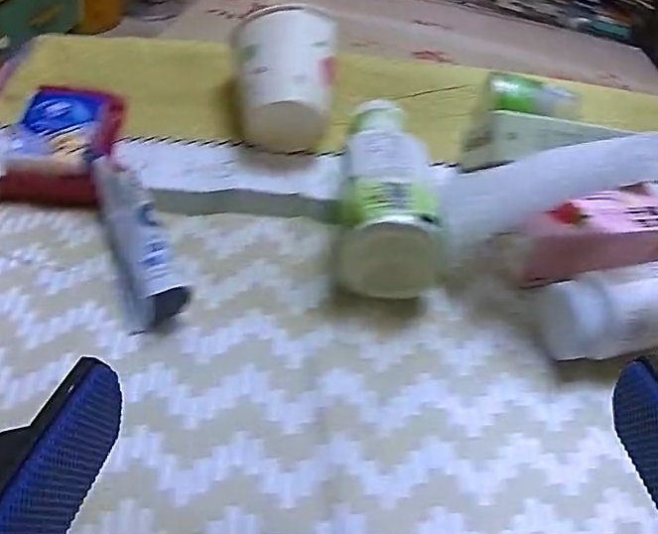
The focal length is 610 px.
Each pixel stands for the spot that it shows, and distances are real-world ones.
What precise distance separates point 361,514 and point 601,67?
2.218m

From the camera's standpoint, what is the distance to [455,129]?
1.469 ft

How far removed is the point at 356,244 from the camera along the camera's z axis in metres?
0.292

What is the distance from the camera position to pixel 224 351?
28.3 centimetres

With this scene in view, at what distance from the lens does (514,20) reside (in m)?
2.260

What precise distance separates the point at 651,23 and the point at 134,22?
7.055ft

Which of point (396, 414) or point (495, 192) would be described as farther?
point (495, 192)

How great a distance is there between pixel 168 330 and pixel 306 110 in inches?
6.39

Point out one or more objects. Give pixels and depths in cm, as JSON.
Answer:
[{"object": "white bottle", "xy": [619, 309], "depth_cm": 27.7}, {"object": "green-labelled bottle", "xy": [386, 195], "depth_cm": 29.9}, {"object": "pink carton", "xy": [604, 231], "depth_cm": 32.6}, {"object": "worktop", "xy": [325, 468], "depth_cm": 24.6}, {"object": "paper cup", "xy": [285, 75], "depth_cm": 37.1}, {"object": "tube", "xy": [137, 244], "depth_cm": 29.4}]

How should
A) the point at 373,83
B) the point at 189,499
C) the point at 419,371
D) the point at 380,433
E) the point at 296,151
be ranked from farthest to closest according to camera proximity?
the point at 373,83
the point at 296,151
the point at 419,371
the point at 380,433
the point at 189,499

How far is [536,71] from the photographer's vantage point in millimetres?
1902

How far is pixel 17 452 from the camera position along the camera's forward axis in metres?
0.082

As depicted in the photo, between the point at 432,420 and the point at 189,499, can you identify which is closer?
the point at 189,499

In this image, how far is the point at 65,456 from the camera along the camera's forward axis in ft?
0.299

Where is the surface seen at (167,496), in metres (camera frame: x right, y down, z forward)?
(-0.065, 0.093, 0.227)

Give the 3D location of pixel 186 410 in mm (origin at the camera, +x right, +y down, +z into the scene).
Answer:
(-62, 63, 258)

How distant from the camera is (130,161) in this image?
1.238 ft

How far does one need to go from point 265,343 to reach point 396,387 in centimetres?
6.5
